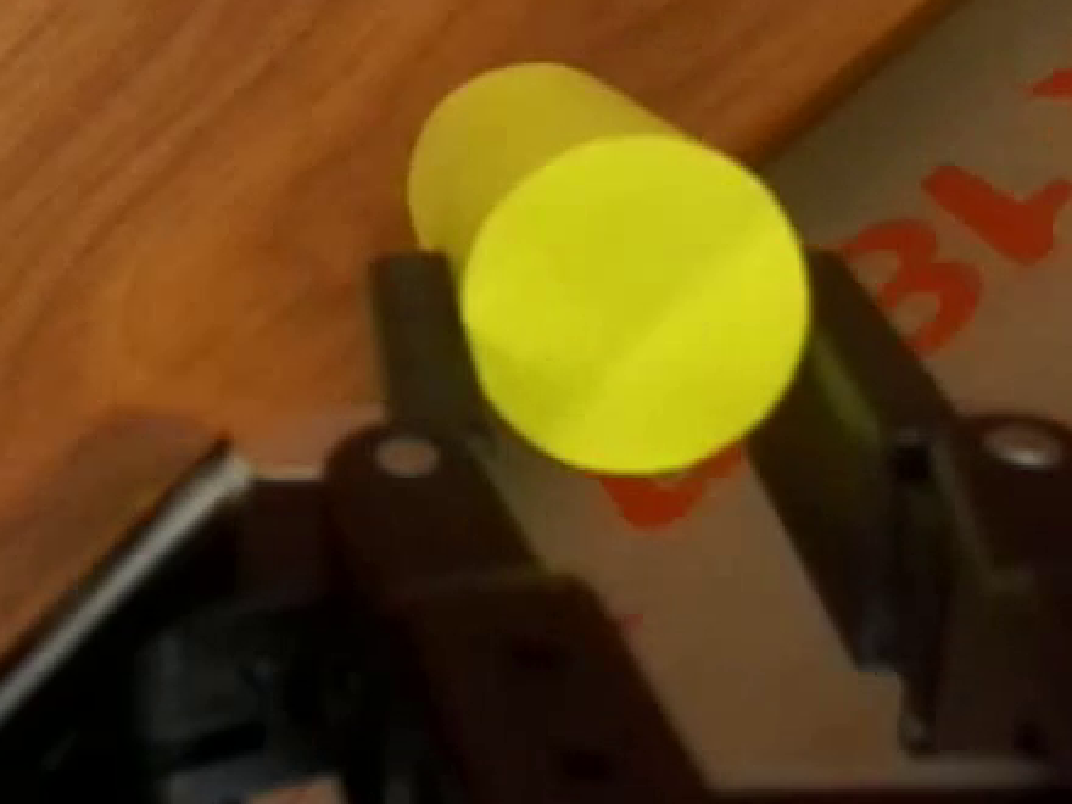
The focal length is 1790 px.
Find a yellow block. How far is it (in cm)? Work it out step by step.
Position in the image: (610, 230)
Edges: (467, 321), (769, 190)
Span in pixels = sqrt((769 - 467)**2 + (321 - 190)**2) = 329 px
Actual span ~ 2.7 cm
Depth = focal length * actual span / span in pixels = 1790 * 2.7 / 329 = 14.7 cm
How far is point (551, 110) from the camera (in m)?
0.170
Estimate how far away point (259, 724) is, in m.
0.119
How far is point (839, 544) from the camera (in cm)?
15.2
